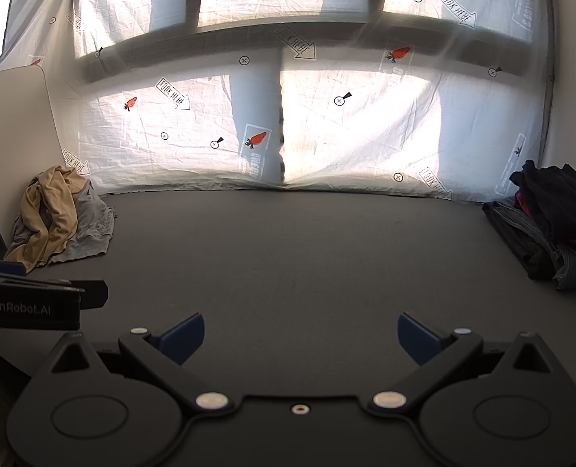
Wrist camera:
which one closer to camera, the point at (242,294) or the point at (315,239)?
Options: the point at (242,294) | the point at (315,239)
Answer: the point at (242,294)
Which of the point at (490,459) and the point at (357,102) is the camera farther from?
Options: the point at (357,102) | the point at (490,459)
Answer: the point at (357,102)
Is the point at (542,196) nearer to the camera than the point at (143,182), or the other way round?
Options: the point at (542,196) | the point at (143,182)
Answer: the point at (542,196)
